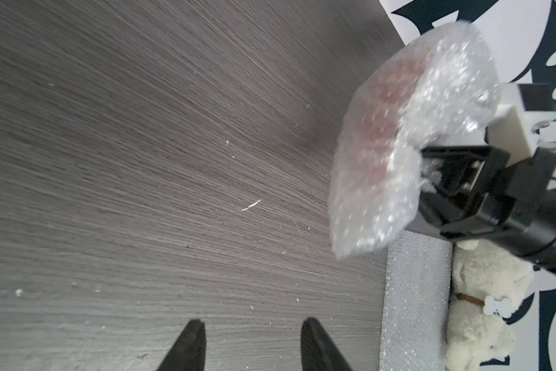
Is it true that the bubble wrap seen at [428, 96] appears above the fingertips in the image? yes
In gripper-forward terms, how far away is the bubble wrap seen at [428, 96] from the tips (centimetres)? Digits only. 12.1
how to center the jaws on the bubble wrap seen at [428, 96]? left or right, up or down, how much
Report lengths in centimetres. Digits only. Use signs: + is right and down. [12.4, -6.3]
